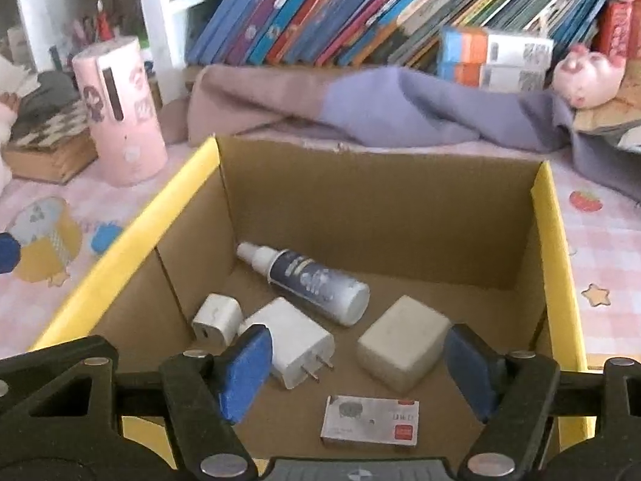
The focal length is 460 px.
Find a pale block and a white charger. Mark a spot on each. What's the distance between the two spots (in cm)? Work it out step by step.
Pale block: at (403, 350), depth: about 27.3 cm
White charger: at (293, 347), depth: about 27.9 cm
Gap in the image plane: about 6.8 cm
Depth gap = 27.9 - 27.3 = 0.6 cm
Total distance = sqrt(gap in the image plane^2 + depth gap^2) = sqrt(6.8^2 + 0.6^2) = 6.8 cm
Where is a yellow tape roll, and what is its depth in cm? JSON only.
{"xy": [45, 241], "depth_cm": 35.6}
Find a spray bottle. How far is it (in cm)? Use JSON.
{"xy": [311, 283], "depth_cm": 31.8}
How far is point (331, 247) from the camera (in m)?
0.355
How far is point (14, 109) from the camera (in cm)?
56.6
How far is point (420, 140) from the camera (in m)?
0.529
